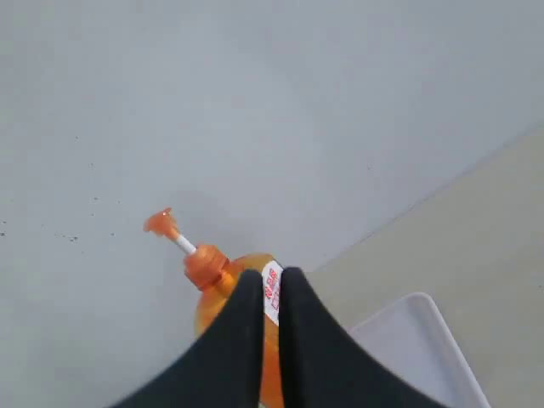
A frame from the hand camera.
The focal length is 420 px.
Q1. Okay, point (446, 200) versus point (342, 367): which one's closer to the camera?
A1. point (342, 367)

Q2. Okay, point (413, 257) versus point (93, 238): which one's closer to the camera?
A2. point (413, 257)

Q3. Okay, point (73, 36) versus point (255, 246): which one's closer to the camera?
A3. point (73, 36)

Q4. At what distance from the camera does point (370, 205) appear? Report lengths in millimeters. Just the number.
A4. 676

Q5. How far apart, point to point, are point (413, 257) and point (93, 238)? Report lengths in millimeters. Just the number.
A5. 536

